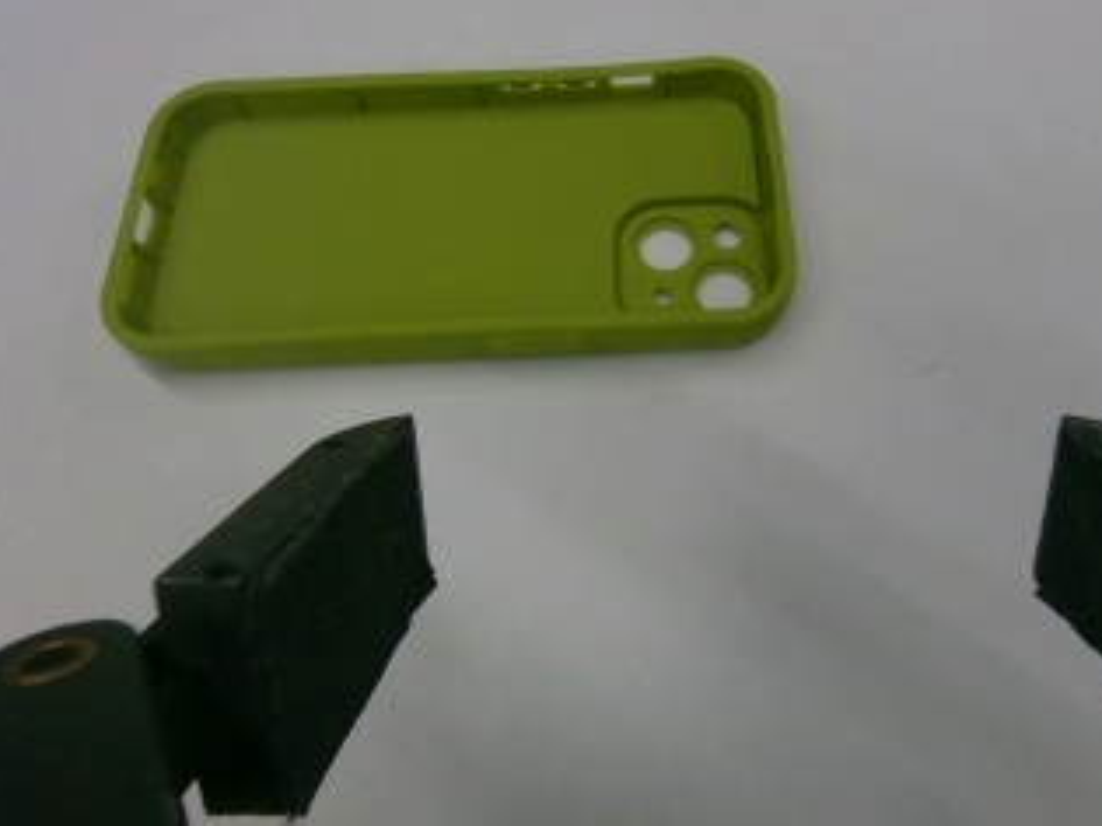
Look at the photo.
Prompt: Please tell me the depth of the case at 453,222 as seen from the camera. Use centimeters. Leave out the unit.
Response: 18.5

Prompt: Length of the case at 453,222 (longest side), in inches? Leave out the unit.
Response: 6.1

